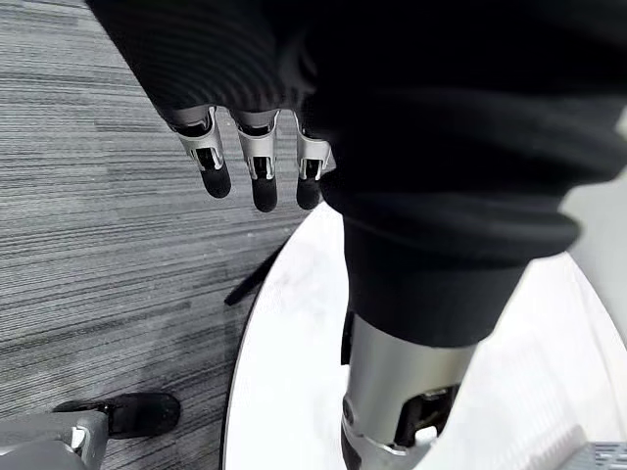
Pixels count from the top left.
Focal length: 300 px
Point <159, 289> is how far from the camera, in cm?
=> About 61.5 centimetres.
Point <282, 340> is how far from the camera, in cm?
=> About 28.3 centimetres.
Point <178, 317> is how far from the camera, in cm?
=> About 61.3 centimetres.
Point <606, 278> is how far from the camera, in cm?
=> About 62.9 centimetres.
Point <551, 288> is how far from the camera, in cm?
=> About 53.8 centimetres.
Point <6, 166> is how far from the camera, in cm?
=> About 57.4 centimetres.
